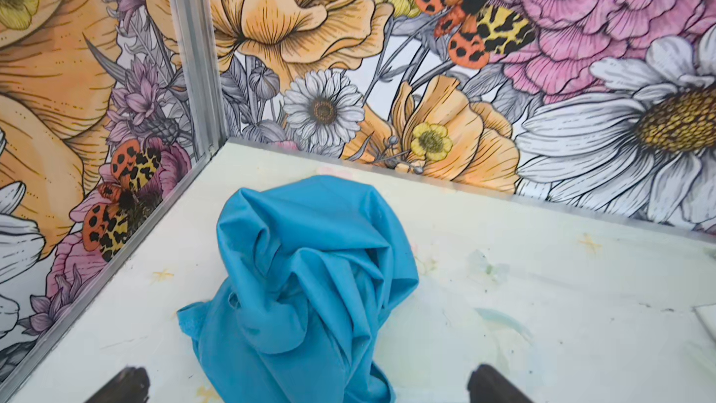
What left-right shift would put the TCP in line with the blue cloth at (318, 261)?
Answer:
10 mm to the right
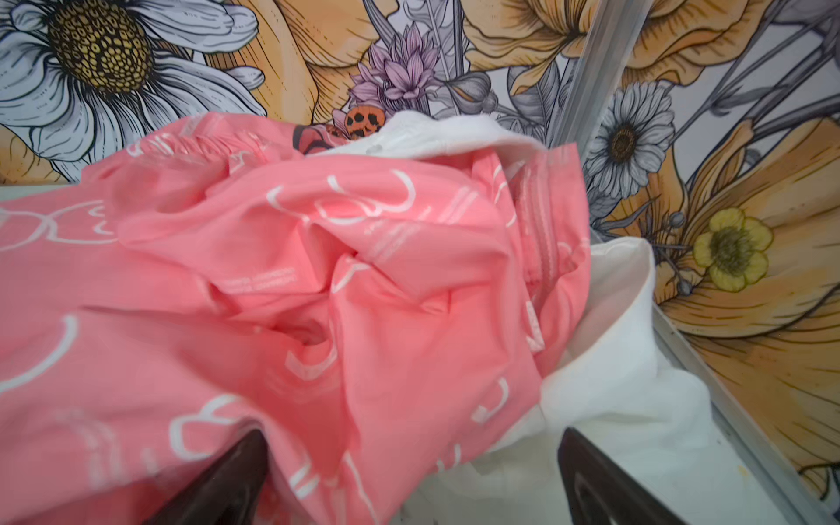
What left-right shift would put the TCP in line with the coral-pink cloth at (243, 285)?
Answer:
60 mm to the left
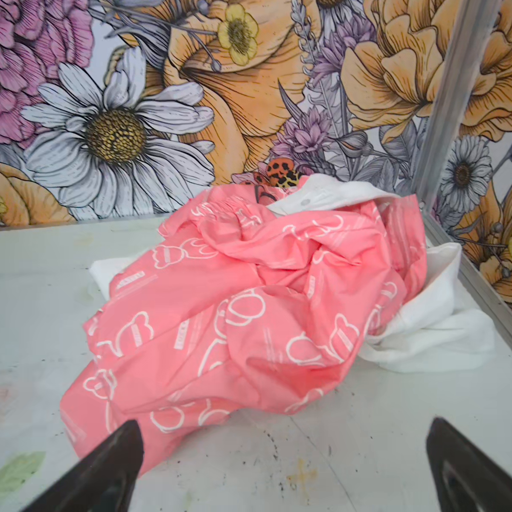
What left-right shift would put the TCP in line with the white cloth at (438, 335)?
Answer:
148 mm to the right
